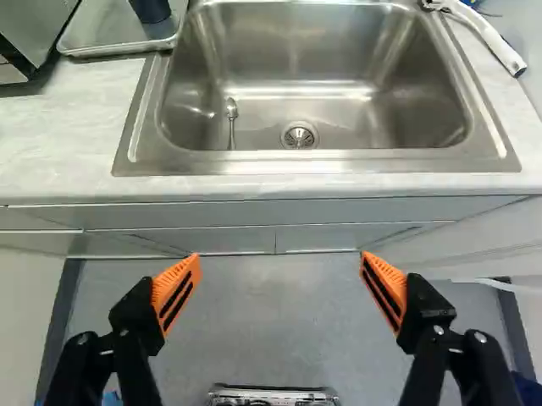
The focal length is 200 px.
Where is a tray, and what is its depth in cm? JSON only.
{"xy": [102, 25], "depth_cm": 41.2}
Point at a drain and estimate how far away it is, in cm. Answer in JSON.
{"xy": [299, 136], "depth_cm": 59.5}
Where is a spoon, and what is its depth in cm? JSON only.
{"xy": [231, 110], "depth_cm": 58.7}
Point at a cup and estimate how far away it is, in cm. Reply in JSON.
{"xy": [152, 10], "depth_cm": 39.0}
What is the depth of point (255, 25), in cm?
49.5
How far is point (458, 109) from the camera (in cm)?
36.3
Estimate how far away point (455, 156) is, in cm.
31.7
